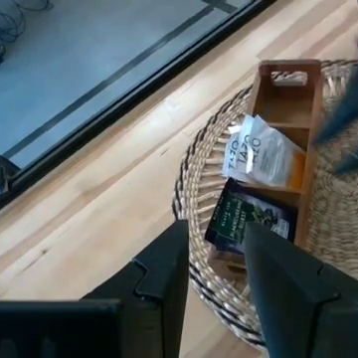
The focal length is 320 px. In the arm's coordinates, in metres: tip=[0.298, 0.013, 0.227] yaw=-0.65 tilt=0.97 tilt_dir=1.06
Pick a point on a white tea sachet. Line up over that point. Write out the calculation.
White tea sachet: at (259, 154)
Going straight down, the gripper lands at: (254, 340)
Error right in the picture ≈ 0.024 m
Error up in the picture ≈ 0.145 m
Picture right, in the arm's axes = (cos(yaw), sin(yaw)) = (cos(-0.65), sin(-0.65)) = (0.796, -0.605)
Picture up, in the arm's axes = (-sin(yaw), cos(yaw)) = (0.605, 0.796)
Move = error right × picture right + error up × picture up = 0.024 × (0.796, -0.605) + 0.145 × (0.605, 0.796) = (0.107, 0.101) m
Target = tip + move = (0.298, 0.013) + (0.107, 0.101) = (0.405, 0.114) m
Distance to move = √(0.107² + 0.101²) = 0.147 m
Lined up to begin with (within 0.02 m)? 0.147 ≥ 0.02, so no
